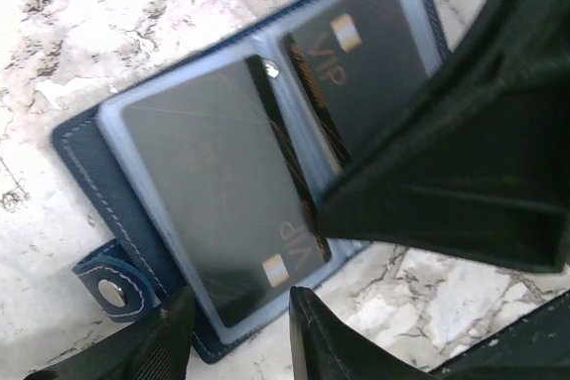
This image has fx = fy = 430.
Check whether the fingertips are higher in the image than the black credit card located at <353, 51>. nope
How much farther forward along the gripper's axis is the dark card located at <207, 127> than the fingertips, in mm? around 44 mm
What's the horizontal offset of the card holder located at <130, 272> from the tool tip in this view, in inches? 1.4 in to the left
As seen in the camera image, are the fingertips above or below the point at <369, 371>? above
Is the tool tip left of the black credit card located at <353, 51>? yep
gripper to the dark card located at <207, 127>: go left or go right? left
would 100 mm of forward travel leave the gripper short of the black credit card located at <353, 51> nope
